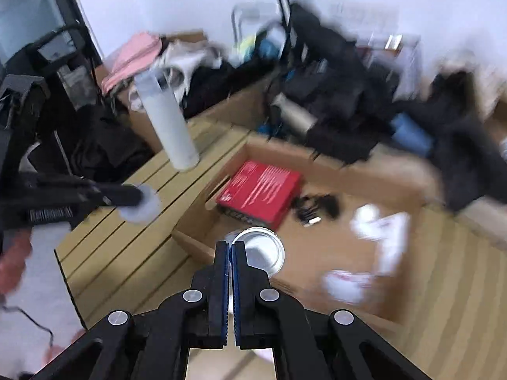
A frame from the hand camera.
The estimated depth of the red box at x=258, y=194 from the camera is 37.0 cm.
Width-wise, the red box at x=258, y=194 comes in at 10.8 cm.
